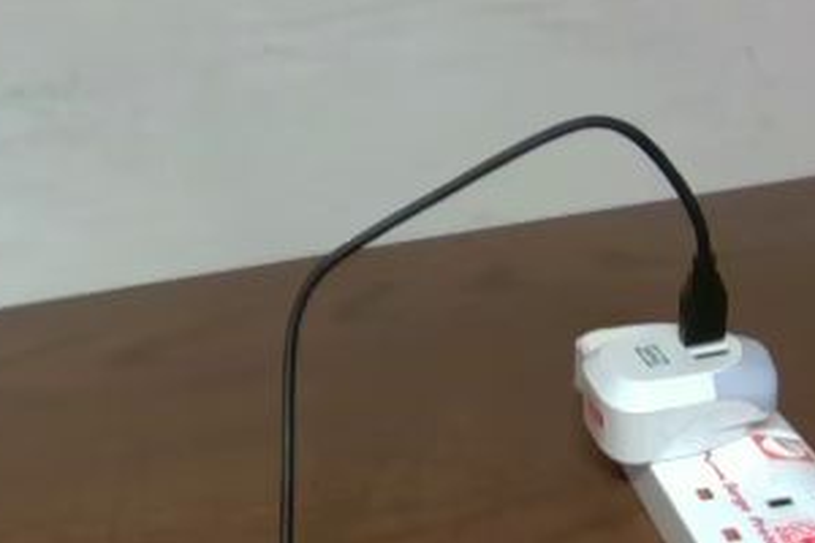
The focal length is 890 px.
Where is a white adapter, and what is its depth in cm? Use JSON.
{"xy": [672, 397], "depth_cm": 34.1}
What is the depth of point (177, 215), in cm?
60.5
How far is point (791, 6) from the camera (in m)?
0.558
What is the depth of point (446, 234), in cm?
61.9
